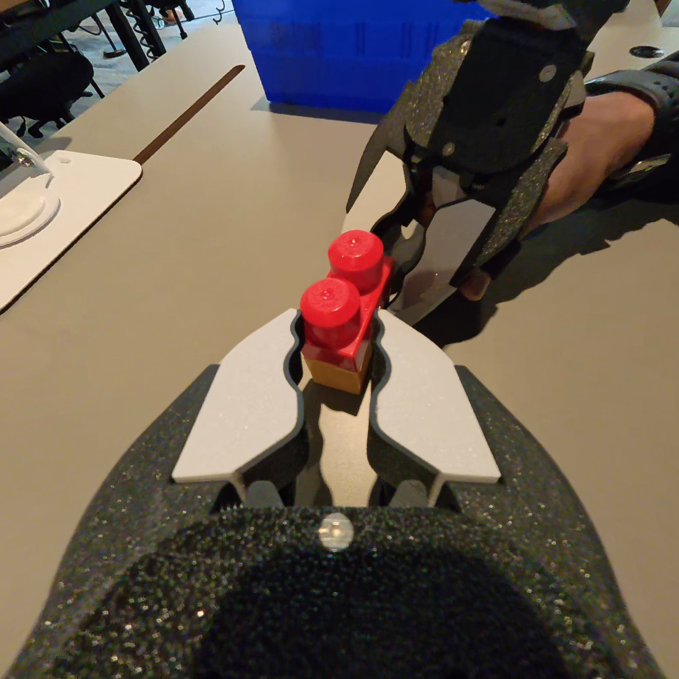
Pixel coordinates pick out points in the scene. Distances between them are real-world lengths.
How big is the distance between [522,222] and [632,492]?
146 mm

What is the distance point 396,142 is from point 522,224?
3.19 inches

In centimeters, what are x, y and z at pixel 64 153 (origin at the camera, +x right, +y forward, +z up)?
(-33.3, 34.5, 22.5)

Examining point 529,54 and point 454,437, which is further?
point 529,54

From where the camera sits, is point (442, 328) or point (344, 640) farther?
point (442, 328)

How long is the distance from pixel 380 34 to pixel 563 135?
0.755 ft

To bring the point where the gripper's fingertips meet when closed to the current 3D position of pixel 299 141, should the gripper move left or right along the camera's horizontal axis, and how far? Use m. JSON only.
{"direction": "left", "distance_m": 0.046}

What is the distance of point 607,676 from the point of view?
3.7 cm

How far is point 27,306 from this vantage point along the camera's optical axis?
0.781 feet

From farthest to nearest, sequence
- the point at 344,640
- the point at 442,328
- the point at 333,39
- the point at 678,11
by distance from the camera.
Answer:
the point at 678,11 → the point at 333,39 → the point at 442,328 → the point at 344,640

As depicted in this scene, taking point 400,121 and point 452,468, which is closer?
point 452,468

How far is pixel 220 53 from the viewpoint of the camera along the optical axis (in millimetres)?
463

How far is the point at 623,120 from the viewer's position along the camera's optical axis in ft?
0.52

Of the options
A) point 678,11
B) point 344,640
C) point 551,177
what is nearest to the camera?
point 344,640

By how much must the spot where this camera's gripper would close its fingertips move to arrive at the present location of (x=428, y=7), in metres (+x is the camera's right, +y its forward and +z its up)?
(0.075, 0.096, 0.270)

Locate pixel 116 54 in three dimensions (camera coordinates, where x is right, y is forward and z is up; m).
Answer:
(-2.154, 2.752, 2.749)

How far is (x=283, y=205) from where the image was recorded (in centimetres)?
27.2

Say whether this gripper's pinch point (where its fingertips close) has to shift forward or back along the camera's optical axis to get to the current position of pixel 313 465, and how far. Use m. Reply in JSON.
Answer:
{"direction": "forward", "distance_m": 0.018}

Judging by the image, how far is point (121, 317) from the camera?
0.23 m

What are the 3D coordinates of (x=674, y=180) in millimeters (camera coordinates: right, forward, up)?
(252, 214, 120)

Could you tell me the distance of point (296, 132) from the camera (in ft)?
1.08

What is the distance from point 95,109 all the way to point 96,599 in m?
0.60

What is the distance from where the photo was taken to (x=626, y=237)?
0.718 ft

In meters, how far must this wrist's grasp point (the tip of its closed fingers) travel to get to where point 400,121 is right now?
0.12

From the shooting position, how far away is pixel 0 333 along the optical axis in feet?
0.74

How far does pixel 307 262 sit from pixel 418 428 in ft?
0.62

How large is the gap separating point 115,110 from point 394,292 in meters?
0.49
